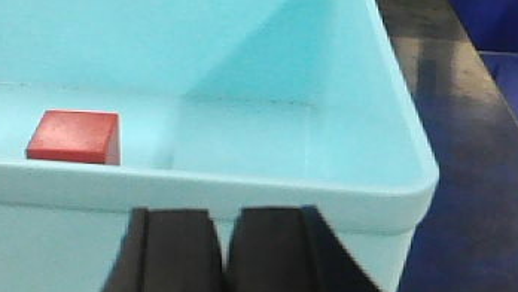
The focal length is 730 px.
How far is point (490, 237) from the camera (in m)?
0.34
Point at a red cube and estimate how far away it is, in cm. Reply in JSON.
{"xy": [67, 134], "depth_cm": 30.8}
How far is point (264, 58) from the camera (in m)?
0.42
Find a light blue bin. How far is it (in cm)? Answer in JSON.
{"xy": [240, 55], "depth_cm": 42.3}
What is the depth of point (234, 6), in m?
0.41
